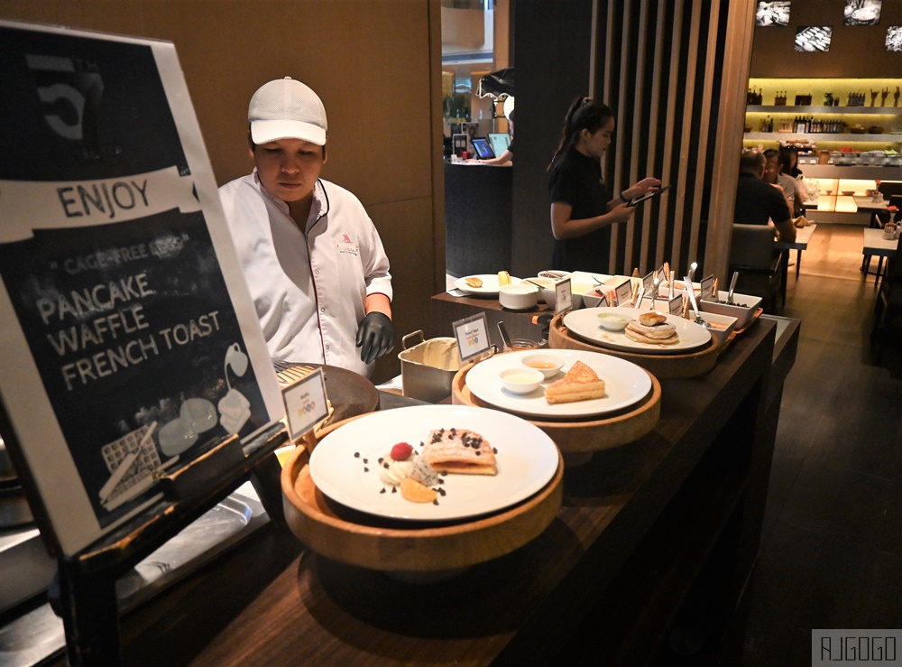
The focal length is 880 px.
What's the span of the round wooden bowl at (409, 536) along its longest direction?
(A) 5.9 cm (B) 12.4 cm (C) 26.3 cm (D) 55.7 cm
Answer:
C
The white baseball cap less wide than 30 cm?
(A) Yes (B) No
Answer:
A
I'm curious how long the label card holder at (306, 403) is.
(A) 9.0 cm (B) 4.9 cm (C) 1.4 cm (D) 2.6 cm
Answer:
A
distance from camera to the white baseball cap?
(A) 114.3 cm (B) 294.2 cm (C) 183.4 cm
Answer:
C
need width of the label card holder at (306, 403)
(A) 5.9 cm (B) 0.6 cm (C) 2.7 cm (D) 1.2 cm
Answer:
A
